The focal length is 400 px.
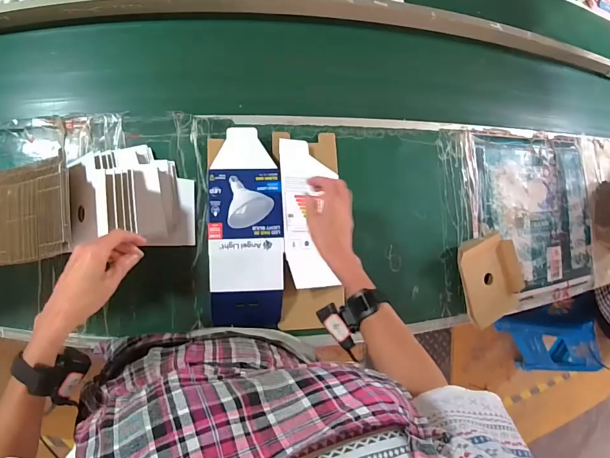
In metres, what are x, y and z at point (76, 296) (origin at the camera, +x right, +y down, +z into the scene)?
(-0.225, 0.074, 0.347)

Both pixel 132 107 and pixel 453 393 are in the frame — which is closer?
pixel 453 393

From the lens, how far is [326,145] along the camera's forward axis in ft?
2.36

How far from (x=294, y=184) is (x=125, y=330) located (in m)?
0.39

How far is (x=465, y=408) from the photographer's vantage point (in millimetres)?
342

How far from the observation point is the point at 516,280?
0.78 meters

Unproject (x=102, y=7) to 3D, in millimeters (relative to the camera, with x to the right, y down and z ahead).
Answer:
(-372, -414, 589)

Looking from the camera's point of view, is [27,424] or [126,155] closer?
[27,424]

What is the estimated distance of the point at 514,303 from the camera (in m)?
0.76

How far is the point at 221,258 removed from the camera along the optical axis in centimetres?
62.7

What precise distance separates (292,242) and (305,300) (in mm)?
109

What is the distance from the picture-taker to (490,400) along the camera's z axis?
359mm

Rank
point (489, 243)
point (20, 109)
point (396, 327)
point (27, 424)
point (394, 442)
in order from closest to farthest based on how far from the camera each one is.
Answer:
point (394, 442), point (27, 424), point (396, 327), point (20, 109), point (489, 243)

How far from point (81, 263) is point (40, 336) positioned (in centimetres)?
9.0

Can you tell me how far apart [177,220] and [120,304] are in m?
0.18

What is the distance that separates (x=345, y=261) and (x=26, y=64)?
0.69 m

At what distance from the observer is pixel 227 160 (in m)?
0.63

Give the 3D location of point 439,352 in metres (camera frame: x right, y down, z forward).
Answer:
(0.570, 0.518, 1.534)

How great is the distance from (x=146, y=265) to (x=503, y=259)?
0.70 meters

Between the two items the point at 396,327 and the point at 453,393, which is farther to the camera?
the point at 396,327

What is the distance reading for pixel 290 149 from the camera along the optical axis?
67.2 cm

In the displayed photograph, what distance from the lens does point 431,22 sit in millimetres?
728

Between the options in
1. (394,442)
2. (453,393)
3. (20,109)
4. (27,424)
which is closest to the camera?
(394,442)
